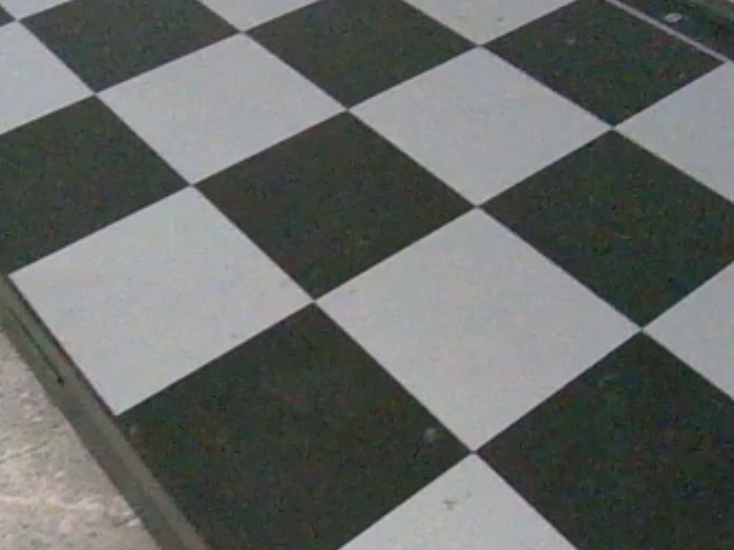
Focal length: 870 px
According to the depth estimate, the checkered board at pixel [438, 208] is seventeen centimetres from the camera.
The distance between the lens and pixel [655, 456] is thirteen centimetres.
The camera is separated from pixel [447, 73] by twenty centimetres.
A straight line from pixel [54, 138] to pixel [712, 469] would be fourteen centimetres long.
